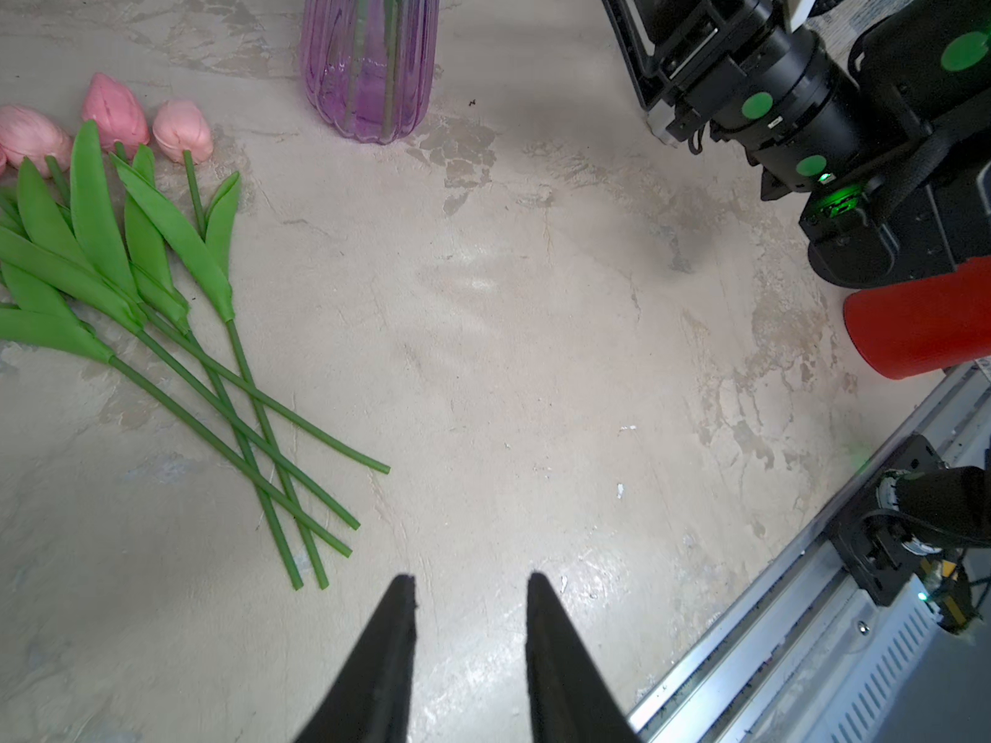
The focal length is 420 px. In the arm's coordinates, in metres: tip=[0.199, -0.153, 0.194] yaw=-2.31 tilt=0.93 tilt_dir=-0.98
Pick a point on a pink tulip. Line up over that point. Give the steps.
Pink tulip: pixel (112, 106)
Spot straight below the gripper: (386, 573)
Error right in the picture ≈ -0.198 m
Error up in the picture ≈ 0.255 m
Picture right, in the arm's axes = (cos(yaw), sin(yaw)) = (cos(-2.31), sin(-2.31)) = (-0.674, -0.739)
Picture up, in the arm's axes = (-sin(yaw), cos(yaw)) = (0.739, -0.674)
Move = error right · picture right + error up · picture up = -0.198 · (-0.674, -0.739) + 0.255 · (0.739, -0.674) = (0.322, -0.026) m
New position = tip + move = (0.199, -0.153) + (0.322, -0.026) = (0.521, -0.179) m
Length of the move = √(0.322² + (-0.026)²) = 0.323 m
Lined up to begin with (within 0.02 m)? 0.323 ≥ 0.02, so no
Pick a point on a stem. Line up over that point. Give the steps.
Stem: pixel (137, 378)
Spot straight below the gripper: (386, 573)
Error right in the picture ≈ -0.153 m
Error up in the picture ≈ 0.099 m
Picture right, in the arm's axes = (cos(yaw), sin(yaw)) = (cos(-2.31), sin(-2.31)) = (-0.674, -0.739)
Picture up, in the arm's axes = (-sin(yaw), cos(yaw)) = (0.739, -0.674)
Move = error right · picture right + error up · picture up = -0.153 · (-0.674, -0.739) + 0.099 · (0.739, -0.674) = (0.176, 0.046) m
New position = tip + move = (0.199, -0.153) + (0.176, 0.046) = (0.375, -0.107) m
Length of the move = √(0.176² + 0.046²) = 0.182 m
Lined up to begin with (within 0.02 m)? 0.182 ≥ 0.02, so no
